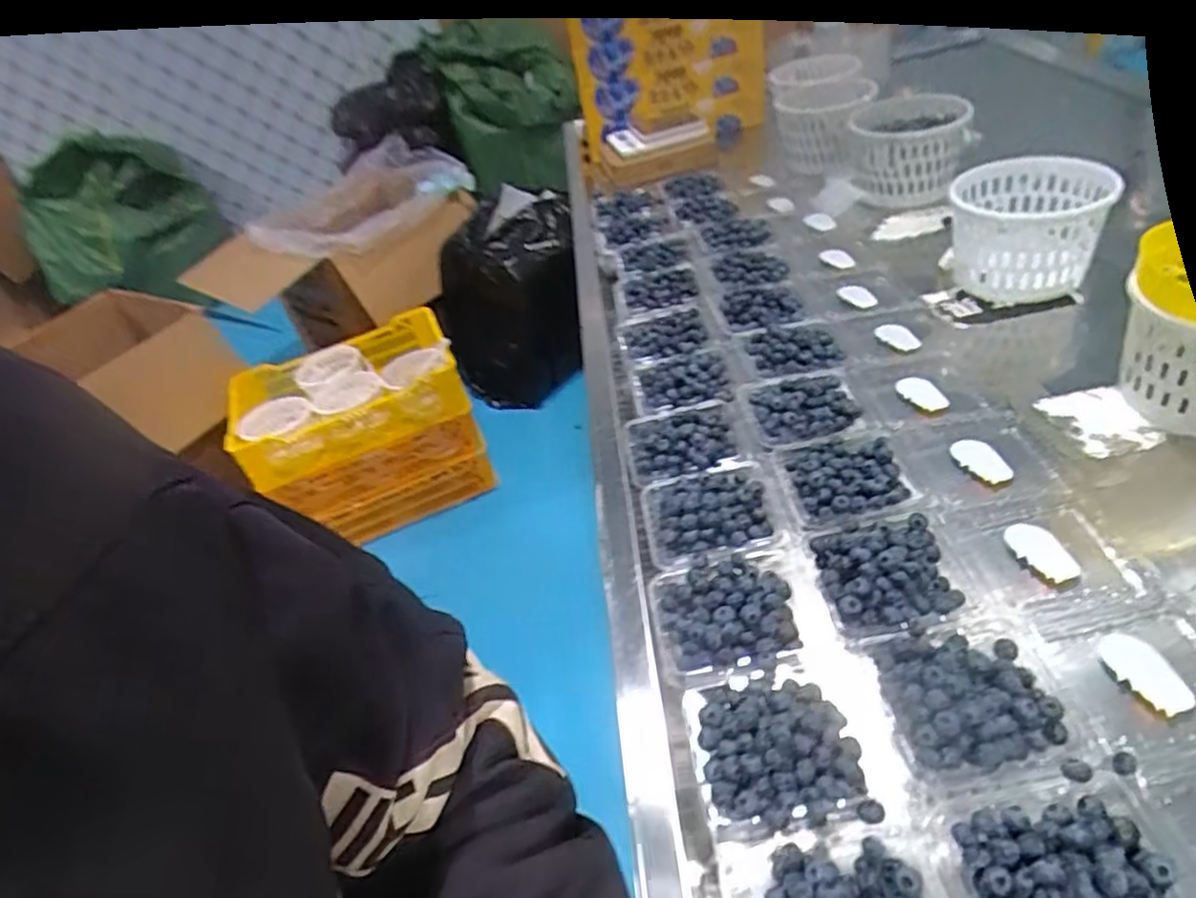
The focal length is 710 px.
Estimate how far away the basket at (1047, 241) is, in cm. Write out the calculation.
Endpoints: (948, 191), (1124, 191)
Physical size ≈ 23.0 cm
Size in the image = 1124 - 948 = 176 px
Depth = focal length × physical size / size in the image = 710 × 23.0 / 176 = 92.8 cm
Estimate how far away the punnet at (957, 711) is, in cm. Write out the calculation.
Endpoints: (884, 701), (1059, 701)
Physical size ≈ 12.1 cm
Size in the image = 1059 - 884 = 175 px
Depth = focal length × physical size / size in the image = 710 × 12.1 / 175 = 49.1 cm
